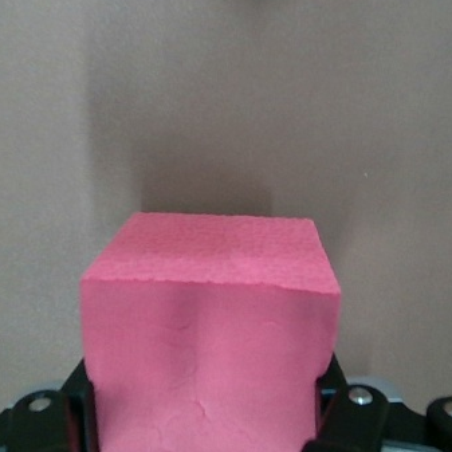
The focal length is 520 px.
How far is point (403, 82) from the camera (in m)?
0.18
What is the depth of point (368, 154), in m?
0.18
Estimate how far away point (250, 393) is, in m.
0.12
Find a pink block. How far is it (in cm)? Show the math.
Location: (209, 311)
Edge pixels: (85, 346), (333, 346)
Size in pixels = 333 - 85 = 248 px
True size: about 5.6 cm
Depth = focal length * true size / size in pixels = 520 * 5.6 / 248 = 11.7 cm
